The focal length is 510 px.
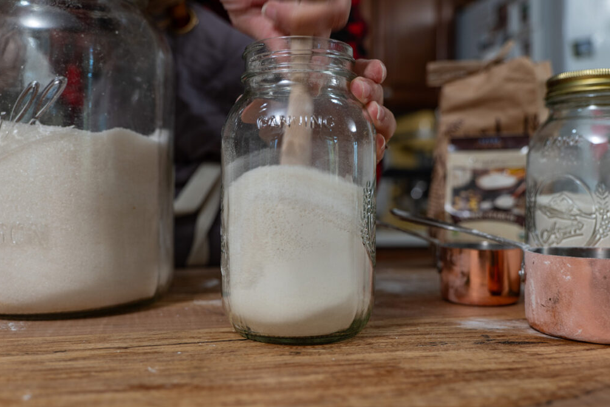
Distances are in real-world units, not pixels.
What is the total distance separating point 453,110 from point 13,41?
74cm

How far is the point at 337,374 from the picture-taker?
0.35 m

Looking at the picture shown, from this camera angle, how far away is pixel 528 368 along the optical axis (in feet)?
1.21

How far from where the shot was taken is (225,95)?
930 millimetres

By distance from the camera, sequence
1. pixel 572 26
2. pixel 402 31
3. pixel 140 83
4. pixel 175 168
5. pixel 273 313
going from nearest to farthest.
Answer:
pixel 273 313 → pixel 140 83 → pixel 175 168 → pixel 572 26 → pixel 402 31

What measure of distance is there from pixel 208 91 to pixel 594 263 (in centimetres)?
71

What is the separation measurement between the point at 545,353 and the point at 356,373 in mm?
162

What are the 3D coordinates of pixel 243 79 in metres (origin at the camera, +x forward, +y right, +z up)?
(0.47, -0.06, 0.11)

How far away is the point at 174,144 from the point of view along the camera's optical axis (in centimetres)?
92

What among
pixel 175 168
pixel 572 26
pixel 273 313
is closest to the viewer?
pixel 273 313

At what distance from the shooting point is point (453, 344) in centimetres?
43

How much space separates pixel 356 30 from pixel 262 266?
2.00ft

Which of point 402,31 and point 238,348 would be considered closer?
point 238,348

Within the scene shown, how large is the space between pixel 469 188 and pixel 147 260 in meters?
0.60

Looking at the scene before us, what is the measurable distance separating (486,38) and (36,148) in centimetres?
211

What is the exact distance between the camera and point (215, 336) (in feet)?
1.47

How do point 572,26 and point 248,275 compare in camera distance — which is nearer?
point 248,275

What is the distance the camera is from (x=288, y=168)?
411mm

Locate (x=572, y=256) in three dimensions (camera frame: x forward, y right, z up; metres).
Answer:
(0.50, 0.26, -0.05)

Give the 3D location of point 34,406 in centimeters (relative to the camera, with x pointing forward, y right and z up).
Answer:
(30, -16, -12)

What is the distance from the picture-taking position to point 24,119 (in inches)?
19.2

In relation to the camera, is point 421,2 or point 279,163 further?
point 421,2

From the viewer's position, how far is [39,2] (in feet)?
1.68
